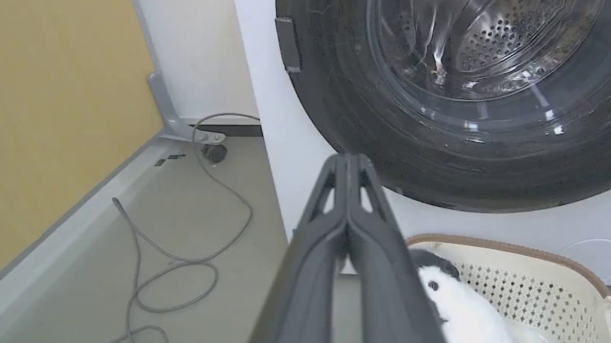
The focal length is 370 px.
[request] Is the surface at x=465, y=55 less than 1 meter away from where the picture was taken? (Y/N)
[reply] Y.
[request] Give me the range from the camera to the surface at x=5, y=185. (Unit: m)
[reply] 0.782 meters.
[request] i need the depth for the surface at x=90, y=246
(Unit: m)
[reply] 0.936 meters.
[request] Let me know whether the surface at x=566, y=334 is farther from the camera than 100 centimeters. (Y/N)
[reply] N.
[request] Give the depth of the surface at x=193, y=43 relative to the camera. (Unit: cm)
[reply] 110.7 centimeters.
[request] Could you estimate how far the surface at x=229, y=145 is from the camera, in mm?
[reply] 1225 millimeters.
